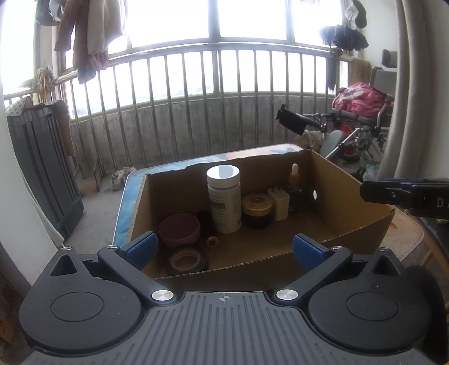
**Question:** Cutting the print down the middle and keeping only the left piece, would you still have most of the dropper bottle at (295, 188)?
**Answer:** no

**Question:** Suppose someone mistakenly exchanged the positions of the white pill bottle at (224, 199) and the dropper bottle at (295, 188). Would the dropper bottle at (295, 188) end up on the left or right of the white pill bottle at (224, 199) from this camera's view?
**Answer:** left

